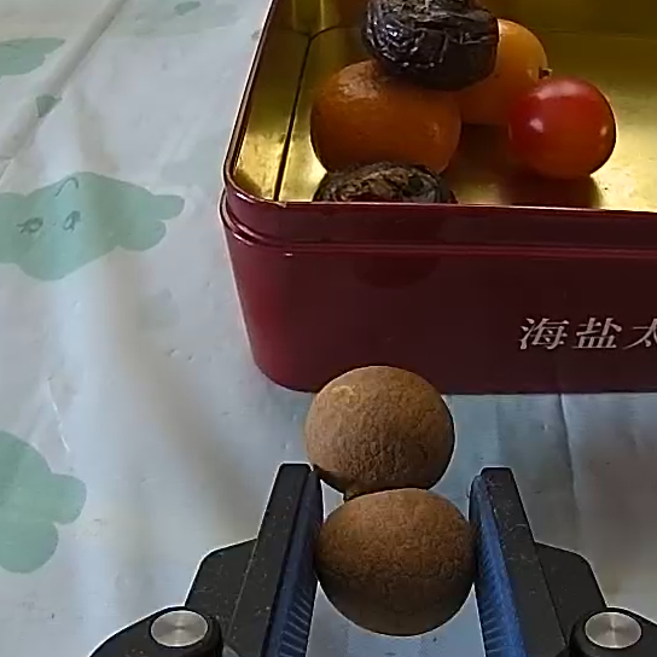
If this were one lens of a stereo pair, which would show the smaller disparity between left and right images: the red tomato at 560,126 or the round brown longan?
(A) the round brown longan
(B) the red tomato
B
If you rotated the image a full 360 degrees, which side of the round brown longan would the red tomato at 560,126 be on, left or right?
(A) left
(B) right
B
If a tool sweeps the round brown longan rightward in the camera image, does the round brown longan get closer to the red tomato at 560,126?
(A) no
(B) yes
B
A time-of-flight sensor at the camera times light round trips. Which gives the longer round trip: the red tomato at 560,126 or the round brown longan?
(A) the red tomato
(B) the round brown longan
A
